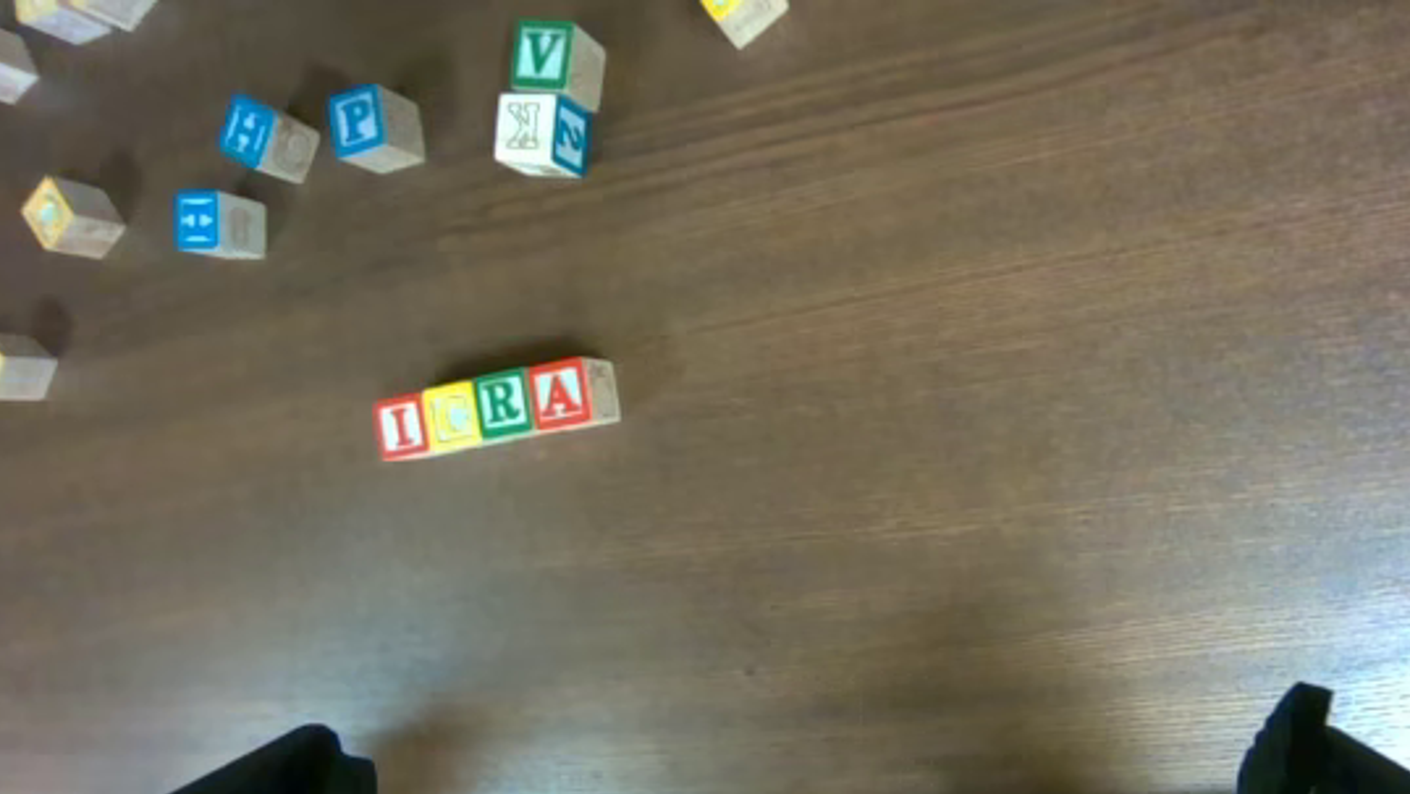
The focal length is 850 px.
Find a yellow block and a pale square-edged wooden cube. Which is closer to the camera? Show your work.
Yellow block: pixel (446, 402), depth ≈ 41.3 cm
Pale square-edged wooden cube: pixel (3, 365), depth ≈ 50.2 cm
Comparison: 41.3 < 50.2
Closer: yellow block
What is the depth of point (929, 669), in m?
0.38
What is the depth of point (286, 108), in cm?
46.7
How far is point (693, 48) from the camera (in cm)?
39.7
